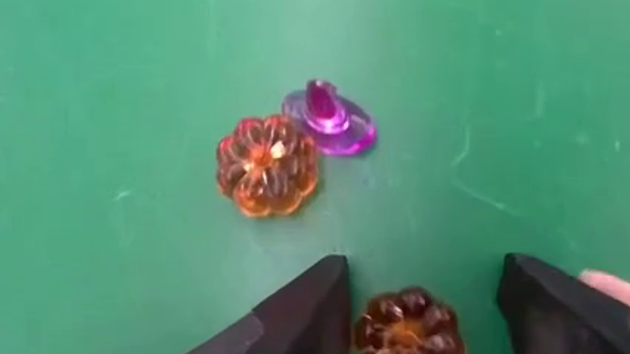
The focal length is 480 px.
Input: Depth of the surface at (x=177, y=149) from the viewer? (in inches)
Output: about 4.4 in
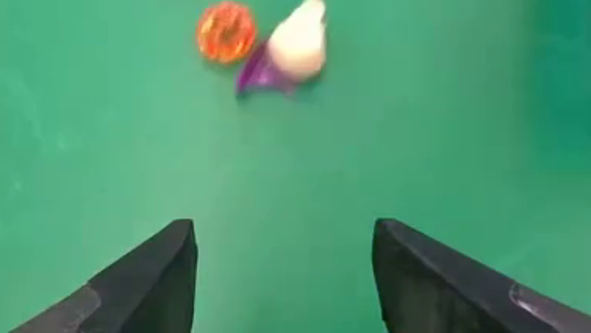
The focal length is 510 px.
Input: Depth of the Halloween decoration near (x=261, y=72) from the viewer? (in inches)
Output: about 7.6 in
